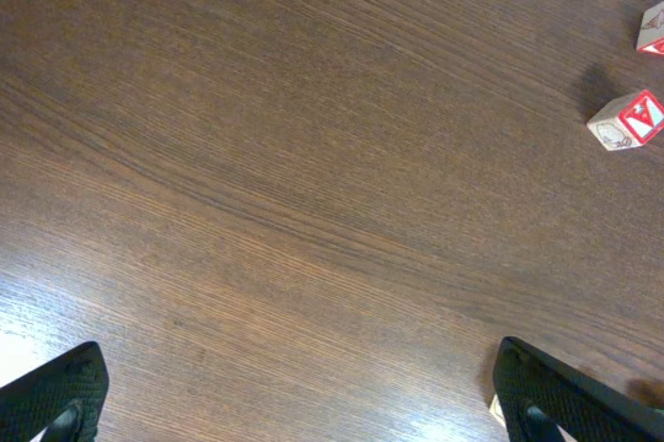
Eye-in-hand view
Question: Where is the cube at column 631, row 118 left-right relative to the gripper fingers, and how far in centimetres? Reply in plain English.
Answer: Best guess: 23.8 centimeters to the right.

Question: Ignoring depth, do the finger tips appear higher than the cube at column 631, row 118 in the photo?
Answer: No.

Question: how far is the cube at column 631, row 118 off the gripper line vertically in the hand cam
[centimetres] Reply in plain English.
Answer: Move 1.4 centimeters up.

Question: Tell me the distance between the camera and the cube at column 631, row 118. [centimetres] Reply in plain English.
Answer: About 28.6 centimeters.

